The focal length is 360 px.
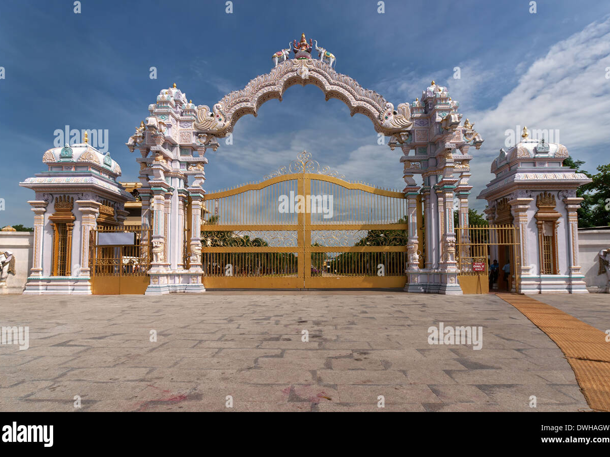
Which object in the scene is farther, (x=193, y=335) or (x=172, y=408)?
(x=193, y=335)

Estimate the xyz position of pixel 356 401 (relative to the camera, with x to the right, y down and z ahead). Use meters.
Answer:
(0.38, 1.28, 2.65)

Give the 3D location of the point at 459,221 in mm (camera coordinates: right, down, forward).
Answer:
(4832, -212, 11177)

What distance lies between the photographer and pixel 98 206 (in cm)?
1133

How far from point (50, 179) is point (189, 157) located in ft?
13.6

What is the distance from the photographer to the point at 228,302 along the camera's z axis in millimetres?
8730

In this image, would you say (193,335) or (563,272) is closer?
(193,335)

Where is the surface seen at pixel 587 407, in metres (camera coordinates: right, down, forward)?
(2.03, 1.29, 2.56)

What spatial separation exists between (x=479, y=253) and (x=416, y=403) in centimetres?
936

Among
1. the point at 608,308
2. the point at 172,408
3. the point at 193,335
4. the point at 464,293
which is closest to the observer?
the point at 172,408

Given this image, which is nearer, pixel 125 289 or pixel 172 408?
pixel 172 408

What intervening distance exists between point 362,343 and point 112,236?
31.0ft

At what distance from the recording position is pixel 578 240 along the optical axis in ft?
35.7

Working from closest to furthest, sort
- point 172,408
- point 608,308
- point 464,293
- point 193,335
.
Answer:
point 172,408 < point 193,335 < point 608,308 < point 464,293

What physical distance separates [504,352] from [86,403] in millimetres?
4127

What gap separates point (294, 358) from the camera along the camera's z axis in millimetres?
3791

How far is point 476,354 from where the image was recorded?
3.95 metres

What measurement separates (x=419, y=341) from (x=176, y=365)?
2.92m

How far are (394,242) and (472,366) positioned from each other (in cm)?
803

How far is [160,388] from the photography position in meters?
2.90

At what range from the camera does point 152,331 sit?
5.14 meters

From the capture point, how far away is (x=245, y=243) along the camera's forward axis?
37.7 ft

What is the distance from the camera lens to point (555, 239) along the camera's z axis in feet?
35.3
